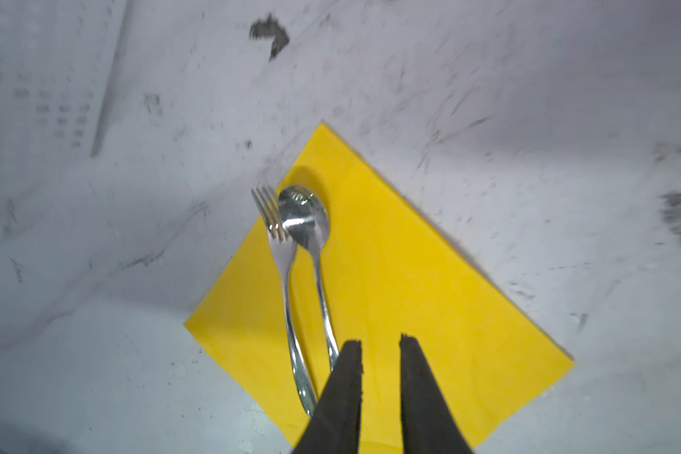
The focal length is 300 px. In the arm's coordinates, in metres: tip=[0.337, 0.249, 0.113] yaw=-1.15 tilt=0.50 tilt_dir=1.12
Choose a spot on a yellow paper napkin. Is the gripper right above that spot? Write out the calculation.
Yellow paper napkin: at (401, 285)
Where the gripper would land: (425, 256)
Error right in the image ≈ -0.015 m
Error up in the image ≈ -0.019 m
Image right, in the arm's axes = (cos(yaw), sin(yaw)) = (cos(-1.15), sin(-1.15)) = (0.408, -0.913)
Image up, in the arm's axes = (-sin(yaw), cos(yaw)) = (0.913, 0.408)
Move = error right * image right + error up * image up = -0.015 * (0.408, -0.913) + (-0.019) * (0.913, 0.408) = (-0.023, 0.006) m
Goal = tip + move = (0.337, 0.249) + (-0.023, 0.006) = (0.314, 0.255) m
Length of the move = sqrt((-0.023)^2 + 0.006^2) = 0.024 m
Lined up (within 0.02 m)? 0.024 >= 0.02, so no
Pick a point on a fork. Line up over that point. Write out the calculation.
Fork: at (283, 246)
Where the gripper would land: (425, 256)
Error right in the image ≈ -0.104 m
Error up in the image ≈ -0.004 m
Image right, in the arm's axes = (cos(yaw), sin(yaw)) = (cos(-1.15), sin(-1.15)) = (0.408, -0.913)
Image up, in the arm's axes = (-sin(yaw), cos(yaw)) = (0.913, 0.408)
Move = error right * image right + error up * image up = -0.104 * (0.408, -0.913) + (-0.004) * (0.913, 0.408) = (-0.046, 0.093) m
Goal = tip + move = (0.337, 0.249) + (-0.046, 0.093) = (0.291, 0.342) m
Length of the move = sqrt((-0.046)^2 + 0.093^2) = 0.104 m
Lined up already (within 0.02 m)? 0.104 >= 0.02, so no
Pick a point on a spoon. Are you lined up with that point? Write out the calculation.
Spoon: at (304, 217)
Where the gripper would land: (425, 256)
Error right in the image ≈ -0.076 m
Error up in the image ≈ 0.021 m
Image right, in the arm's axes = (cos(yaw), sin(yaw)) = (cos(-1.15), sin(-1.15)) = (0.408, -0.913)
Image up, in the arm's axes = (-sin(yaw), cos(yaw)) = (0.913, 0.408)
Move = error right * image right + error up * image up = -0.076 * (0.408, -0.913) + 0.021 * (0.913, 0.408) = (-0.012, 0.078) m
Goal = tip + move = (0.337, 0.249) + (-0.012, 0.078) = (0.325, 0.327) m
Length of the move = sqrt((-0.012)^2 + 0.078^2) = 0.079 m
Lined up (within 0.02 m)? 0.079 >= 0.02, so no
